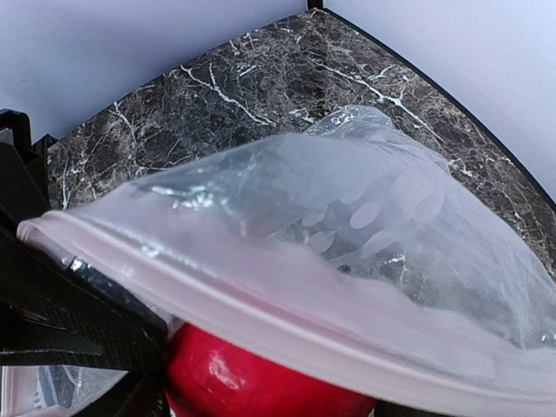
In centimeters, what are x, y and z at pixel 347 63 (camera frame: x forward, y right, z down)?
(51.1, 12.7, -26.3)

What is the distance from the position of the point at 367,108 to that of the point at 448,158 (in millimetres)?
146

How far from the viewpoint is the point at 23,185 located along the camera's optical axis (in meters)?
0.067

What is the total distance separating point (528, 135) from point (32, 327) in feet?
1.838

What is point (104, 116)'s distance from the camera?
0.549m

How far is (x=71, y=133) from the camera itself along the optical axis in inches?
21.57

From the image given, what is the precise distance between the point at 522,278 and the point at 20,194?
45.3 centimetres

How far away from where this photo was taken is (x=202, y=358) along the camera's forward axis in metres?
0.066

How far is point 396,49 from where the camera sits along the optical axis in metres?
0.531

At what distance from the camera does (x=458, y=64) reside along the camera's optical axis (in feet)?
1.369

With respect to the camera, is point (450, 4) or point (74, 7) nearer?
point (450, 4)

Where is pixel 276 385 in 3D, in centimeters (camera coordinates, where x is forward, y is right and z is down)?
(6.2, 0.0, 4.0)

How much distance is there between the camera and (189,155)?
461mm

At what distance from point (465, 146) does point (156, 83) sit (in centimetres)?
58.3

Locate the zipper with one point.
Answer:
(263, 313)

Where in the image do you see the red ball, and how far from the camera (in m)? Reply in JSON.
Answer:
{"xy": [255, 386], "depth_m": 0.062}

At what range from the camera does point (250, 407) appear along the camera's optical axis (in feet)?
0.200

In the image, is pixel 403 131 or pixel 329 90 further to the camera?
pixel 329 90

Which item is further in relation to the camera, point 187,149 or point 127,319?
point 187,149
